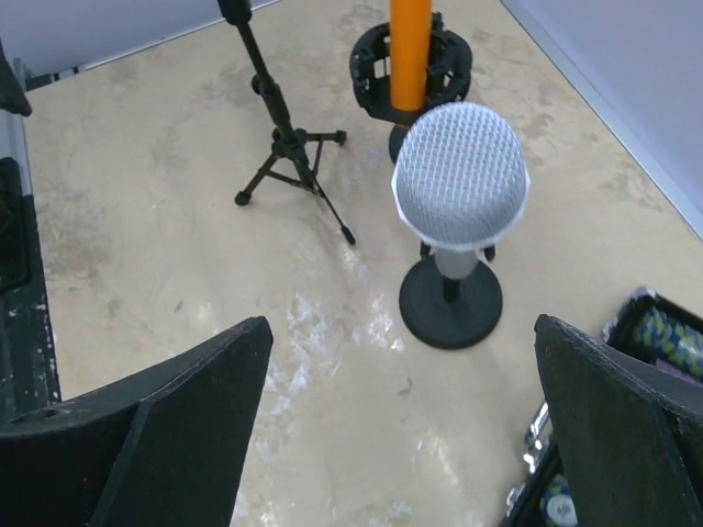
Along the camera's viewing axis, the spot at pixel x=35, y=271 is 60.6 centimeters out.
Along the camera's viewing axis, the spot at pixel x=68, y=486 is 6.5 centimeters out.
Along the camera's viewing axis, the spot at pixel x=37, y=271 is 60.6 centimeters out.
